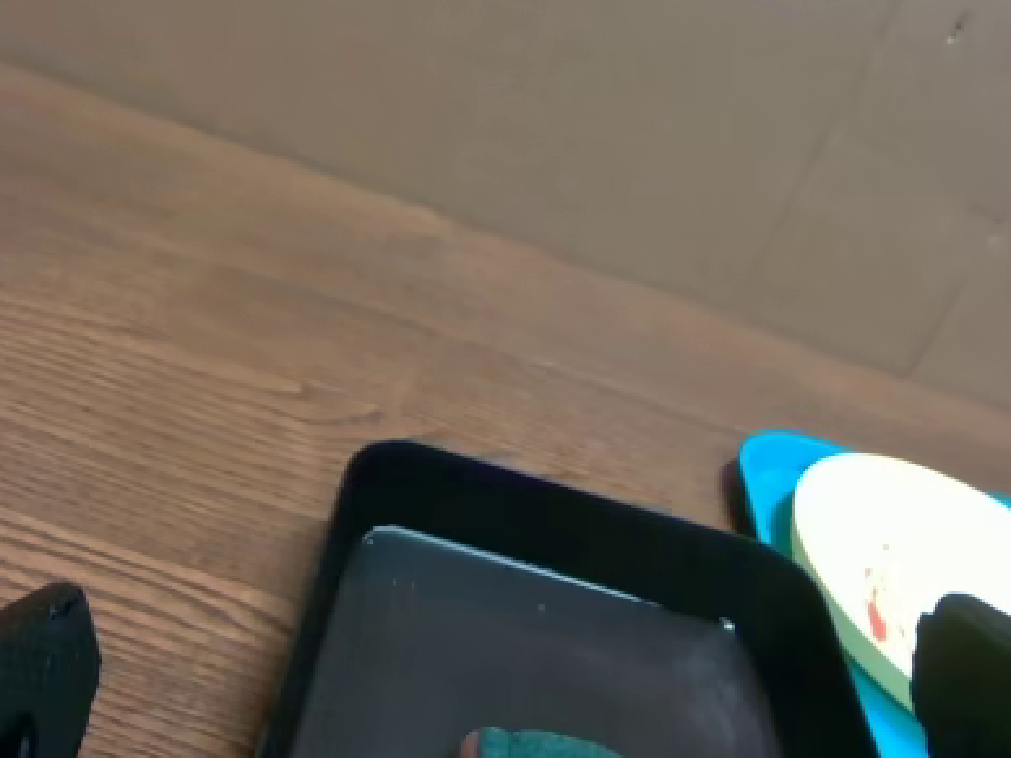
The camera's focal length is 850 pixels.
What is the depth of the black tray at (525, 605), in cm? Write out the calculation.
Actual size ≈ 19.1 cm
Edges: (303, 621), (829, 621)
Size in the image = 829 − 303 = 526 px
Depth = focal length × actual size ÷ size in the image = 850 × 19.1 ÷ 526 = 30.9 cm
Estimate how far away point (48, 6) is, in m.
0.586
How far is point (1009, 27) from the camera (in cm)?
53.6
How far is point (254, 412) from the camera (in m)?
0.373
